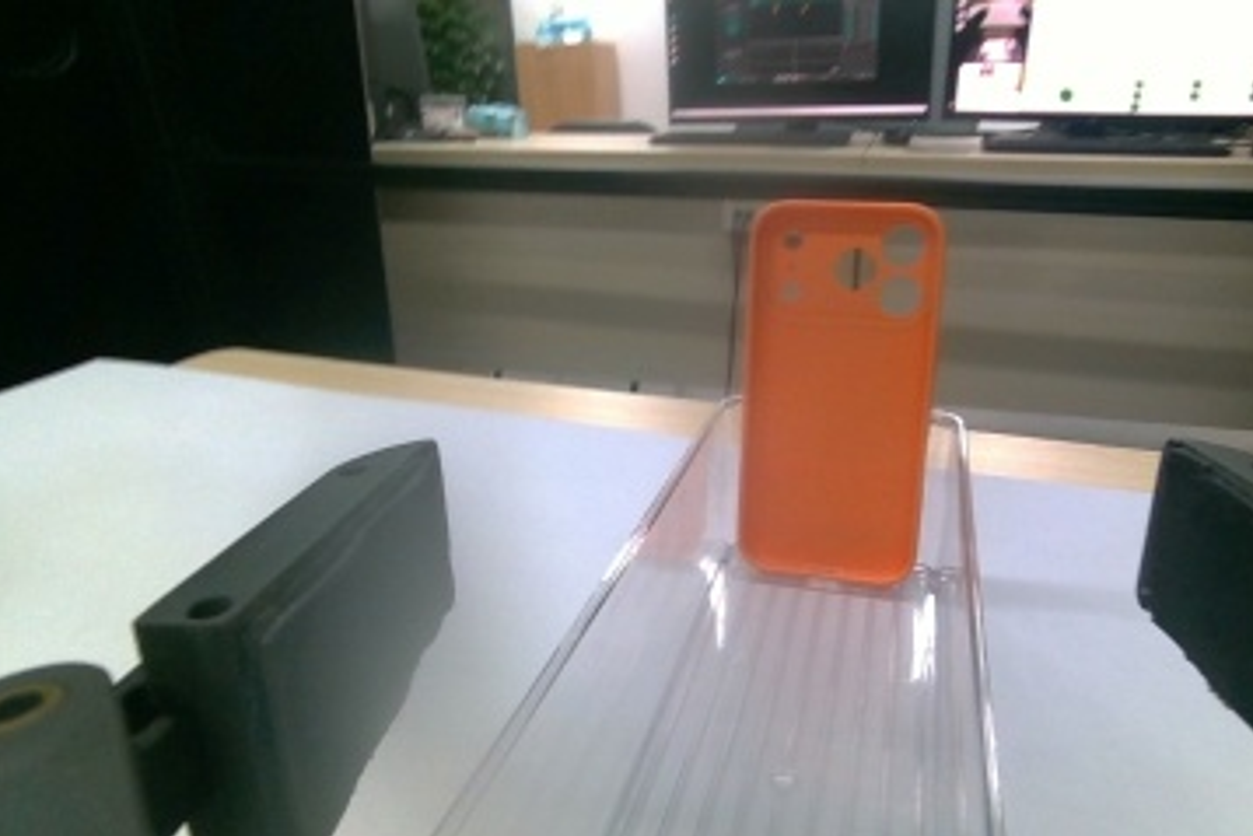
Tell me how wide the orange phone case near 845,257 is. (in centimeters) 7 cm
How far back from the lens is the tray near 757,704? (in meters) 0.26 m
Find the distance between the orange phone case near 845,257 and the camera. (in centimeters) 30 cm
